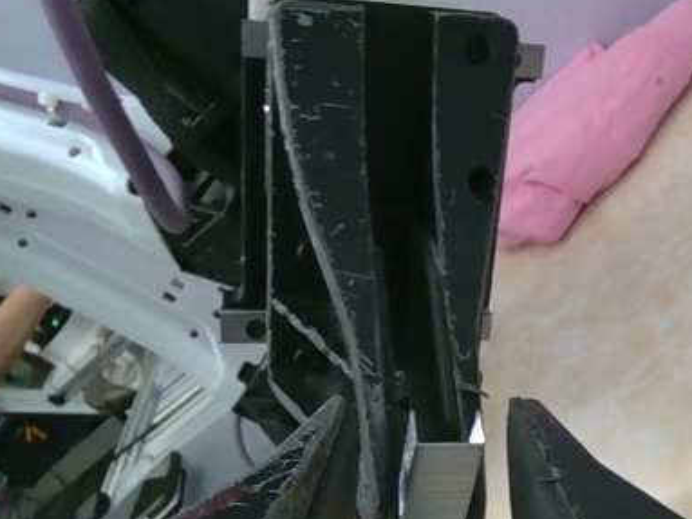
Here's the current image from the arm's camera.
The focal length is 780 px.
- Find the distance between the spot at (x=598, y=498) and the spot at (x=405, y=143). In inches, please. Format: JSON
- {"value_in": 4.8}
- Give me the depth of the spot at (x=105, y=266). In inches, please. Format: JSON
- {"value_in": 19.2}
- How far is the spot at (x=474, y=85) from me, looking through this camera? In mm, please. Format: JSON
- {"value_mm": 187}
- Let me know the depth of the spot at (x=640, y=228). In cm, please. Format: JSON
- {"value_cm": 54.3}
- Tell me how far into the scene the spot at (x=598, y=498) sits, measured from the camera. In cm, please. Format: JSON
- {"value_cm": 8.9}
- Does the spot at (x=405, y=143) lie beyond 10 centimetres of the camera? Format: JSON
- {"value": true}
